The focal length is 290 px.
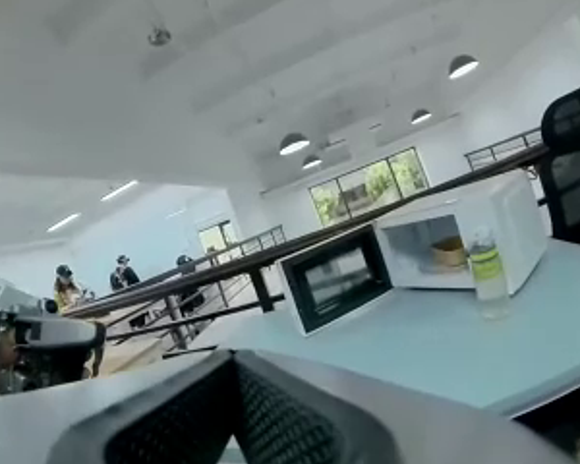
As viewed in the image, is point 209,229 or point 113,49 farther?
point 209,229

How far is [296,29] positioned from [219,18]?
1.197m

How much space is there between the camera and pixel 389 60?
4924mm

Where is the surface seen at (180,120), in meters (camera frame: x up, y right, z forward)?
(1.690, -1.639, 4.023)

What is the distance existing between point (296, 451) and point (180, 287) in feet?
4.769

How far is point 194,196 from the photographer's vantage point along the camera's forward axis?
552.7cm

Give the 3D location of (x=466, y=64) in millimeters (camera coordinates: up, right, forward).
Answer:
(2428, 2772, 3784)

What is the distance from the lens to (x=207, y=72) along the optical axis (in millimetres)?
3604

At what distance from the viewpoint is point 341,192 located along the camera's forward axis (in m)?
7.013

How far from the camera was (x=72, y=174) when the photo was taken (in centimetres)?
215.8

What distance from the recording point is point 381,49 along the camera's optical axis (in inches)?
178.26

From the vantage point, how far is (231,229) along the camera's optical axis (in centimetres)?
549.2

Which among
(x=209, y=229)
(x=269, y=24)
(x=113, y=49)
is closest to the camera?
(x=113, y=49)

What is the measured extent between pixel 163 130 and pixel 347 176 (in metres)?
4.700

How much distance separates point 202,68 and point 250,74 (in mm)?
835

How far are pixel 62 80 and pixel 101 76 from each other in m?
0.561

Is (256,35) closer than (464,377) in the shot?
No

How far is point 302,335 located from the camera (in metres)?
0.913

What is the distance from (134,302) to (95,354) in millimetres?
1415

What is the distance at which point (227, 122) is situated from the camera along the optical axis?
493.4 centimetres

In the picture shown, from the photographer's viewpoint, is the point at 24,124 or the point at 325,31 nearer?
the point at 24,124

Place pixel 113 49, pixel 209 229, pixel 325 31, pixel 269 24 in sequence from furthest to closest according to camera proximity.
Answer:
pixel 209 229 → pixel 325 31 → pixel 269 24 → pixel 113 49

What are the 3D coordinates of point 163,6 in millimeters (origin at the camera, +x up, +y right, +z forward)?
(2248, -1200, 2229)
